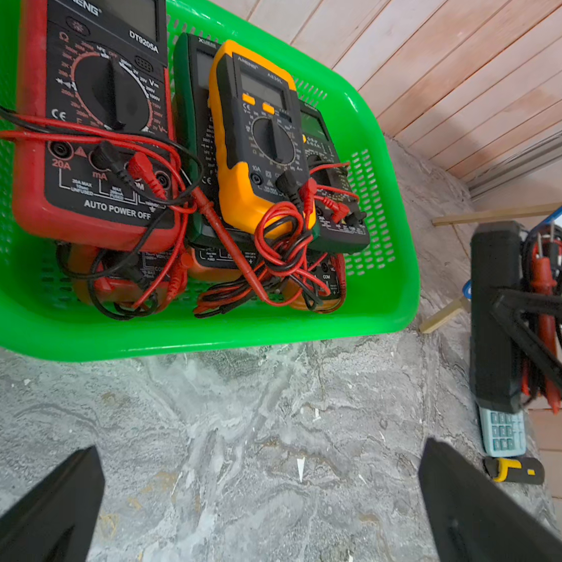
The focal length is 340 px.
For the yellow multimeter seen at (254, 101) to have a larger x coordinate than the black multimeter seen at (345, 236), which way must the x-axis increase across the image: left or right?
left

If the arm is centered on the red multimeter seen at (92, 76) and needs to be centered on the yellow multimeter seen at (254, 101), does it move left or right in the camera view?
right

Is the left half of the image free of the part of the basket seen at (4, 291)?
no

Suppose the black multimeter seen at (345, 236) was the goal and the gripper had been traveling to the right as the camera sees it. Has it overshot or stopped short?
stopped short

